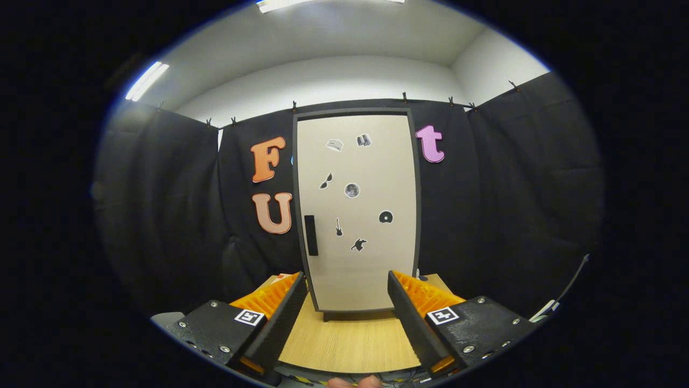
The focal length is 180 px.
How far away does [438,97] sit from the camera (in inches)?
46.86

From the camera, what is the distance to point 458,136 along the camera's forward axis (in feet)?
3.37

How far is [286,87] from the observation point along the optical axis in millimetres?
1224

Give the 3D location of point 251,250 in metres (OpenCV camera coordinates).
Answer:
(-0.729, 0.420, 1.124)

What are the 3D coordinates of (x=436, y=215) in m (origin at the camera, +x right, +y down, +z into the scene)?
(0.578, 0.112, 1.066)

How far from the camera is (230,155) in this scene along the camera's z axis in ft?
3.62

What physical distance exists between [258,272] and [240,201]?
2.073ft

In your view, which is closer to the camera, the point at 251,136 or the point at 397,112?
the point at 397,112

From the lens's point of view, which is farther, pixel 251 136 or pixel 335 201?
pixel 251 136

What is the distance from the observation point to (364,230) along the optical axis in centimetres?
55.6

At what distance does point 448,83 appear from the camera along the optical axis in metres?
1.19

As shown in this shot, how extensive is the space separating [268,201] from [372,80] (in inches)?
57.05

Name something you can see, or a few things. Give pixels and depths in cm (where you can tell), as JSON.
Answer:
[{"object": "black vertical handle", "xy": [311, 235], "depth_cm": 55.2}, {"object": "shoe cabinet", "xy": [358, 215], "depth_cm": 55.3}, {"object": "wooden table", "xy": [350, 342]}]

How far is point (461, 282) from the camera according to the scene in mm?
1050

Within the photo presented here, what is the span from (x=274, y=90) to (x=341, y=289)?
181.0 cm

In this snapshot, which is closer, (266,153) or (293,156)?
(293,156)

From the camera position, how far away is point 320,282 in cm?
58.1

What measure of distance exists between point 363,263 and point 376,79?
5.350 ft
